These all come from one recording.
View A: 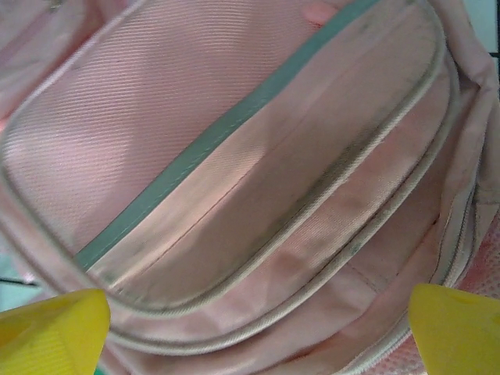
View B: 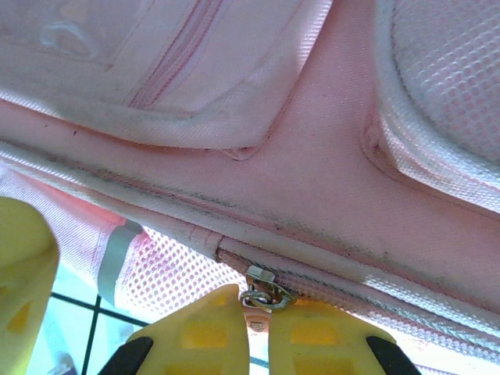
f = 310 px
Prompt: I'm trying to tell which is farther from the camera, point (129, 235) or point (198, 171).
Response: Point (129, 235)

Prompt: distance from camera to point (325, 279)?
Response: 7.7 cm

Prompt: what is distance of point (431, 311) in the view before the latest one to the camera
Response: 8.2 cm

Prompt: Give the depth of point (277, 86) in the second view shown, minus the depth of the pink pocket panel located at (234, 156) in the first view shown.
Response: -7.2 cm

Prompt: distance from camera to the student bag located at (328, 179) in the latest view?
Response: 8.4 cm

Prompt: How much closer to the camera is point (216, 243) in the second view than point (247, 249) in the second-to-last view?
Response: 6.8 cm

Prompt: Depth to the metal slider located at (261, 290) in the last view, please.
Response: 8.3 cm

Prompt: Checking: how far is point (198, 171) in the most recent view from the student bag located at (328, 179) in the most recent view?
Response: 3.8 cm

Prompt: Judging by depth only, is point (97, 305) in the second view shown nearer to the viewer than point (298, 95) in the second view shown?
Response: No

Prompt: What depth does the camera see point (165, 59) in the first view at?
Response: 16.4 cm

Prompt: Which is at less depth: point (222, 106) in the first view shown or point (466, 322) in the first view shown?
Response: Point (466, 322) in the first view shown

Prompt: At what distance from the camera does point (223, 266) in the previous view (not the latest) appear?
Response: 15.2 cm

